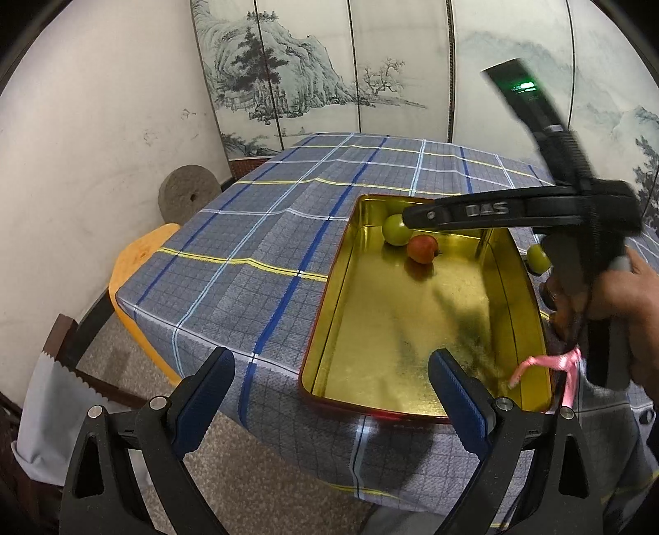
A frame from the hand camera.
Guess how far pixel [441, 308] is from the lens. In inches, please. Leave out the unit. 8.8
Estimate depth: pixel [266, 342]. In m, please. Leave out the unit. 0.216
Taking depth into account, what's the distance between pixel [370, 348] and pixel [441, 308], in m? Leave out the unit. 0.080
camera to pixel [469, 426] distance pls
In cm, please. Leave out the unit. 6.5
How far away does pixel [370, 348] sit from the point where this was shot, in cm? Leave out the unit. 20.5
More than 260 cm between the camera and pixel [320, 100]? no
